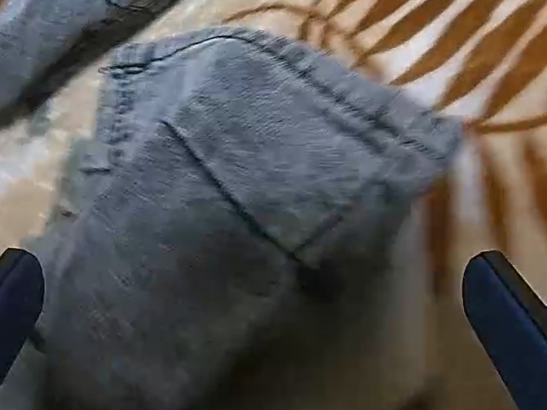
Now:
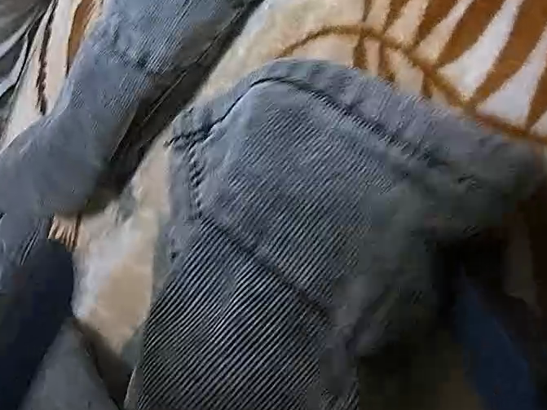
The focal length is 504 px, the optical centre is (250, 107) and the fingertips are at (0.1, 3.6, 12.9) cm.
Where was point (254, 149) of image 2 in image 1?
[220, 83]
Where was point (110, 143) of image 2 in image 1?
[48, 59]
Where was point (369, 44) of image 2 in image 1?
[314, 24]
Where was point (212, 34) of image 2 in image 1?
out of view
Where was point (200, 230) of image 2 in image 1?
[155, 137]
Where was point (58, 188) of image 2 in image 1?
out of view
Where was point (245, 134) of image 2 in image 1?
[211, 70]
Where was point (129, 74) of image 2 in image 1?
out of view
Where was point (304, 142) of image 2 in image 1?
[262, 90]
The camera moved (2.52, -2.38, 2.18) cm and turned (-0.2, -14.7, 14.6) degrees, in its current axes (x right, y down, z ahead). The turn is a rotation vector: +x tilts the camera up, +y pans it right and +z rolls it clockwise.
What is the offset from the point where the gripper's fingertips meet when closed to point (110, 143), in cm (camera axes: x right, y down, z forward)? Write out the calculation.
Same point in image 1: (48, 59)
Lens distortion: too large to triangulate
Depth ≈ 23.8 cm
Right of the camera ≈ -6.8 cm
Down from the camera ≈ 1.7 cm
From the fingertips = (right, down, depth) − fingertips = (-6.8, 1.7, 23.8) − (0.1, 3.6, 12.9) = (-6.9, -1.9, 10.9) cm
Would the fingertips close on that exact spot? no
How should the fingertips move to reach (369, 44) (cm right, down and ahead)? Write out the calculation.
Same point in image 1: (314, 24)
Lens distortion: small
Without the rotation = (314, 24) rotated by (0.2, 14.7, -14.6) degrees = (426, -15)
Shift in y = -15 − 44 = -59 px
Pixels from centre = -15 − 107 = -122 px
Depth = (focal length × move down − pixels from centre × move ahead) ÷ shift = (504 × (-2.38) − (-122) × 2.18) ÷ (-59) = (-1199.52 − (-265.96)) ÷ (-59) = -933.56 ÷ (-59) = 15.8 cm
Right of the camera = (x − centre x) × depth ÷ focal length = (369 − 250) × 15.8 ÷ 504 = 3.7 cm
Down from the camera = (y − centre y) × depth ÷ focal length = (44 − 107) × 15.8 ÷ 504 = -2.0 cm
From the fingertips = (right, down, depth) − fingertips = (3.7, -2.0, 15.8) − (0.1, 3.6, 12.9) = (3.6, -5.6, 2.9) cm
Would the fingertips close on that exact spot? no
